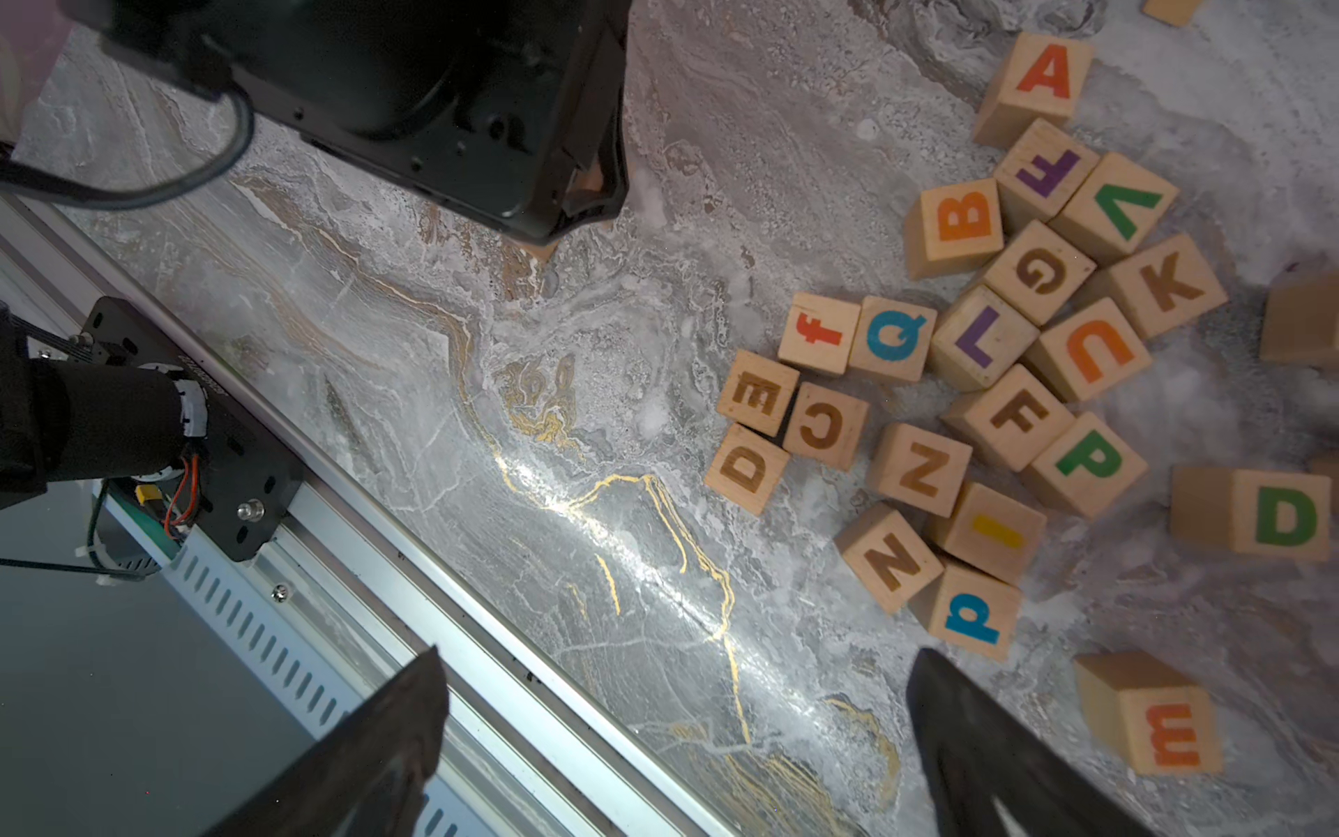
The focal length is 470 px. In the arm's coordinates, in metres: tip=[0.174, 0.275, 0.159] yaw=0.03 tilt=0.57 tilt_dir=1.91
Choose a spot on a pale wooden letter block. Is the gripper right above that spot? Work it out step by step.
Pale wooden letter block: pixel (895, 565)
Spot straight below the gripper: (727, 542)
Offset right in the picture ≈ 0.073 m
Offset up in the picture ≈ -0.001 m
Picture right, in the arm's axes = (cos(yaw), sin(yaw)) = (cos(0.03), sin(0.03)) = (1.000, 0.030)
Picture up, in the arm's axes = (-sin(yaw), cos(yaw)) = (-0.030, 1.000)
Move = offset right × picture right + offset up × picture up = 0.073 × (1.000, 0.030) + (-0.001) × (-0.030, 1.000) = (0.073, 0.001) m
Goal = tip + move = (0.174, 0.275) + (0.073, 0.001) = (0.247, 0.276) m
Length of the move = √(0.073² + 0.001²) = 0.073 m
Lined up (within 0.02 m)? 0.073 ≥ 0.02, so no
